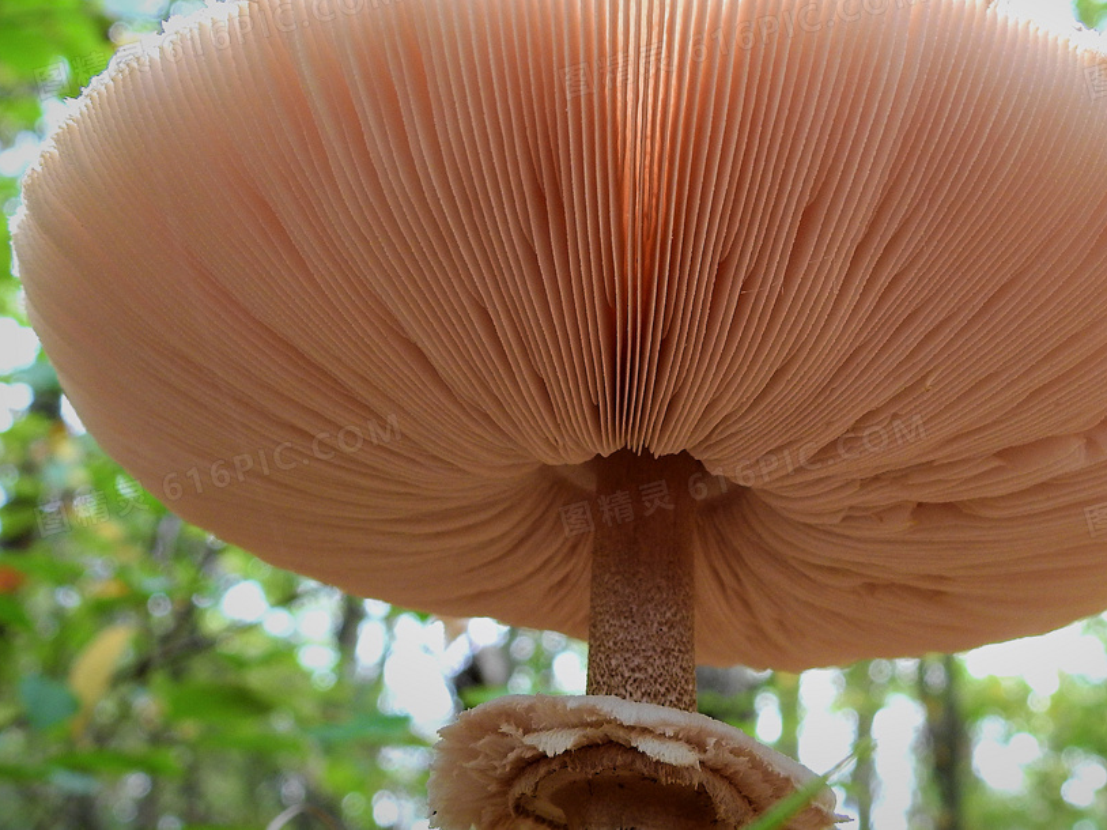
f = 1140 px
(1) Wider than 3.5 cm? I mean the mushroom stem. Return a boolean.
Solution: false
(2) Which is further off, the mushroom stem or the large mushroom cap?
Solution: the mushroom stem
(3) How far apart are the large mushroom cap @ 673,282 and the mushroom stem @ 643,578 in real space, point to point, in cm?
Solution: roughly 5.3 cm
